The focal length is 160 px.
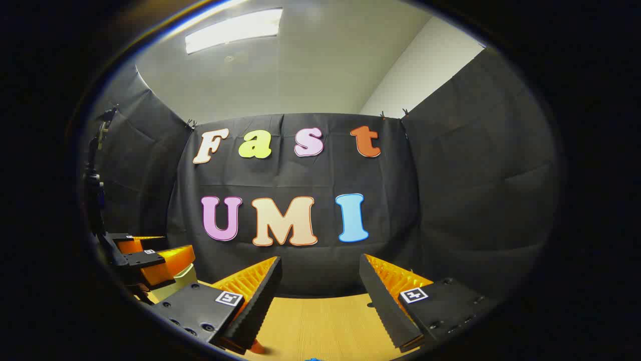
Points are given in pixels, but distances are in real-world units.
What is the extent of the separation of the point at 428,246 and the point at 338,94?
2.422 m

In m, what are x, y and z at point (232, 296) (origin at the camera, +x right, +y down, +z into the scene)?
(-0.049, 0.067, 0.071)

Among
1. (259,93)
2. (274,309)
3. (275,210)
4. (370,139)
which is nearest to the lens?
(274,309)

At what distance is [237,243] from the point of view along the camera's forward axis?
817 millimetres

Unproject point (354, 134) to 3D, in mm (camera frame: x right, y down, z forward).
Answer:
(268, -481, 1030)

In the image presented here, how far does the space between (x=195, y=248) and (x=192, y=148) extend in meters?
0.884

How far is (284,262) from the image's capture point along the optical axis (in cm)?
79.1

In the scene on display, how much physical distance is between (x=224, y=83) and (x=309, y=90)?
47.29 inches

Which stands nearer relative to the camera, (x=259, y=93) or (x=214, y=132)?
(x=214, y=132)

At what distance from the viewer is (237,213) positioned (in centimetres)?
86.5

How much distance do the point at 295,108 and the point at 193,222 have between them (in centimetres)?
235.9

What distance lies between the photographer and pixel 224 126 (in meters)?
1.100

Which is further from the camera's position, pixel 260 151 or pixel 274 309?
pixel 260 151

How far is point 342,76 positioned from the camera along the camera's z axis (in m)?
1.619

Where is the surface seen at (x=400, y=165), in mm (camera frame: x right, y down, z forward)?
(540, -225, 930)

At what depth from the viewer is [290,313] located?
0.572m

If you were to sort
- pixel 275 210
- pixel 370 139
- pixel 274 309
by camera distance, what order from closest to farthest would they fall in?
pixel 274 309
pixel 275 210
pixel 370 139

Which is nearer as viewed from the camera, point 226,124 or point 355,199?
point 355,199

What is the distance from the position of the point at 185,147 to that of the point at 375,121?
157.3 centimetres

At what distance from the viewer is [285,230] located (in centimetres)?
84.2

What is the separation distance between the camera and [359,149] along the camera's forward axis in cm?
98.8

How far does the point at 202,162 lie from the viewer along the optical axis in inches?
38.56

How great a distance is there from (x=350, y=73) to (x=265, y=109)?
4.721ft
